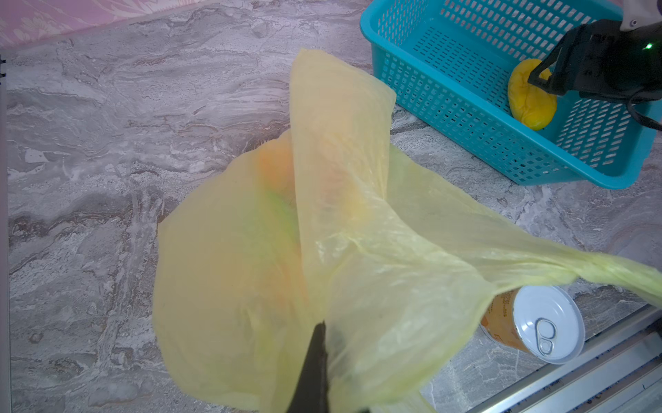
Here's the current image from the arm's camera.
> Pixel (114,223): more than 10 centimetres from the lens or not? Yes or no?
yes
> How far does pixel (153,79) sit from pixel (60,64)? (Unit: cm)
It comes to 15.9 centimetres.
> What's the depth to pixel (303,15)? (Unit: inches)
Roughly 17.1 inches.
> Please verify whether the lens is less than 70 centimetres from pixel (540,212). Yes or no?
yes
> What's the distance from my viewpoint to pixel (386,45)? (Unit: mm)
Estimated at 285 millimetres.
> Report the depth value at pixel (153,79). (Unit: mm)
I'd estimate 383 millimetres.
